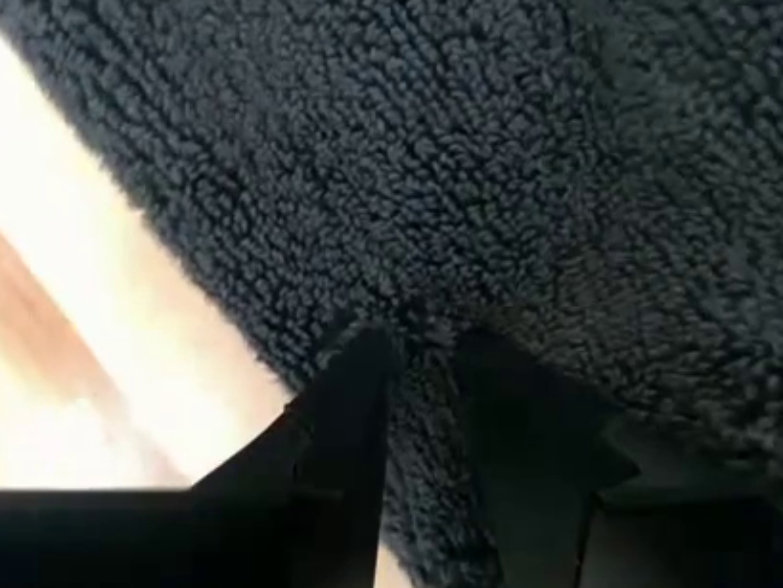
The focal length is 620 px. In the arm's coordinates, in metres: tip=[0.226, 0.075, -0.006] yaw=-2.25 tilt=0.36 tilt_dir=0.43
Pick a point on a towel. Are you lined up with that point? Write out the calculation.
Towel: at (586, 129)
Where the gripper would land: (437, 352)
Gap right in the picture ≈ 0.023 m
Gap up in the picture ≈ 0.040 m
Picture right, in the arm's axes = (cos(yaw), sin(yaw)) = (cos(-2.25), sin(-2.25)) = (-0.628, -0.778)
Picture up, in the arm's axes = (-sin(yaw), cos(yaw)) = (0.778, -0.628)
Move = gap right × picture right + gap up × picture up = 0.023 × (-0.628, -0.778) + 0.040 × (0.778, -0.628) = (0.017, -0.043) m
Target = tip + move = (0.226, 0.075) + (0.017, -0.043) = (0.243, 0.032) m
Distance to move = √(0.017² + (-0.043)²) = 0.046 m
Lined up (within 0.02 m)? 0.046 ≥ 0.02, so no
